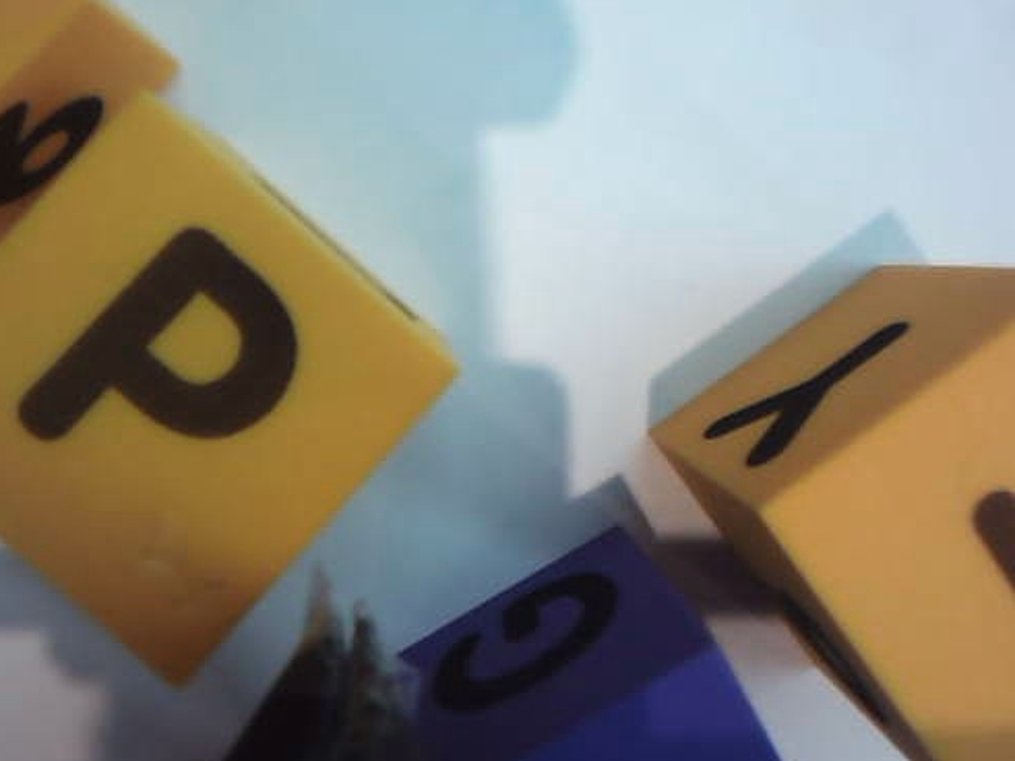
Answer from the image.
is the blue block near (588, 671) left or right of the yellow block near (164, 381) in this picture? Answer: right
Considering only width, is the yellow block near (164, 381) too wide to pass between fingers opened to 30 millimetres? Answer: yep
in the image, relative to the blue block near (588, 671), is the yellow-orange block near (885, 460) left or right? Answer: right
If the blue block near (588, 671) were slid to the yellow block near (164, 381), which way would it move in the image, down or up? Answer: up
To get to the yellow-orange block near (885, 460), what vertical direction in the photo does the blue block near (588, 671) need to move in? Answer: up
